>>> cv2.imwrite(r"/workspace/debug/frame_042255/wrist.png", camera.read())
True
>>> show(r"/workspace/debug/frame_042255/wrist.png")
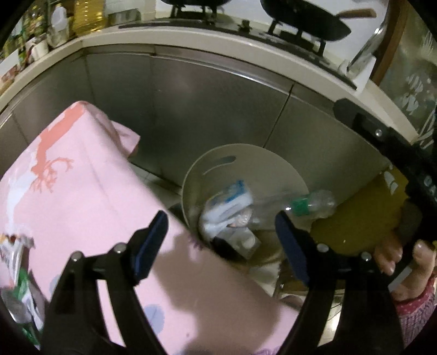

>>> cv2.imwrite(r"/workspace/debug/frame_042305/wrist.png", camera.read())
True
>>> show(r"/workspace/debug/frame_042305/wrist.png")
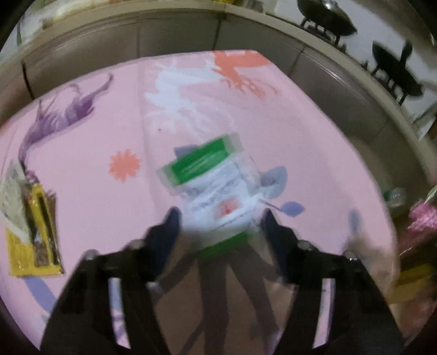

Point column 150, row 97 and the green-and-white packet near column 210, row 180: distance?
about 0.137 m

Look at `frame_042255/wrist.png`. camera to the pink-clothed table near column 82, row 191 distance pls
about 0.163 m

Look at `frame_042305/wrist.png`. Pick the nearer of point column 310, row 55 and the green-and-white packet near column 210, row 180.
the green-and-white packet near column 210, row 180

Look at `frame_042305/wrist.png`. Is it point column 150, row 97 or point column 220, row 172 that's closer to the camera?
point column 220, row 172

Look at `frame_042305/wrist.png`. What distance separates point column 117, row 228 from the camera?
about 0.105 m

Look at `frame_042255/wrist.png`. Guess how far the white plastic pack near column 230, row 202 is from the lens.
about 0.301 m

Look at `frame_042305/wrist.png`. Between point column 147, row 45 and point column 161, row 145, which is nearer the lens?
point column 161, row 145

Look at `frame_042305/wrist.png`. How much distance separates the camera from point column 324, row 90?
about 0.432 m

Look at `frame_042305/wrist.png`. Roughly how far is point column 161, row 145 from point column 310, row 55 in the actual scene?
about 0.555 m

